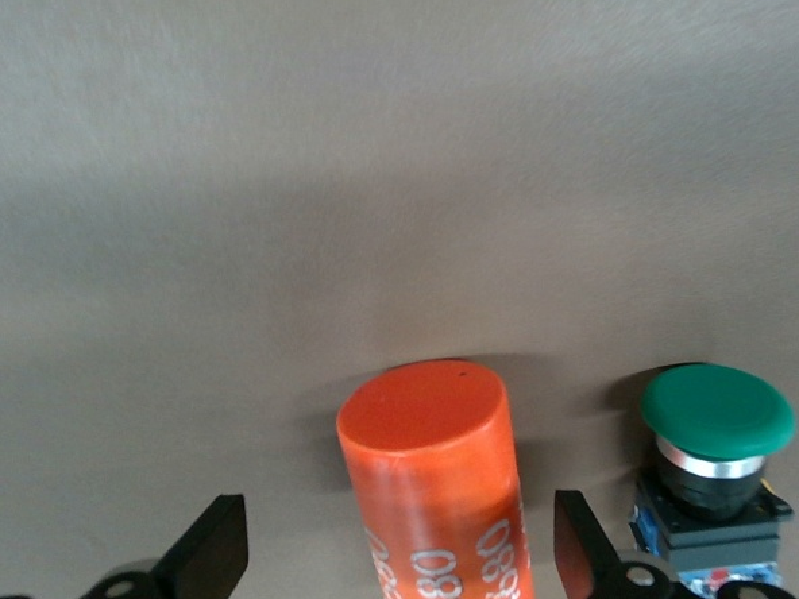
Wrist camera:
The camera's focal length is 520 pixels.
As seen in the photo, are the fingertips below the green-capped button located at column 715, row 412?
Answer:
Yes.
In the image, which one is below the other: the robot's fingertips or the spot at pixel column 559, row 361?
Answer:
The robot's fingertips.
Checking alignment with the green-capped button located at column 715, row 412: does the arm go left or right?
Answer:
Right.
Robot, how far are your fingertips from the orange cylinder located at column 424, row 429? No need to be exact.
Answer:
~2 inches.
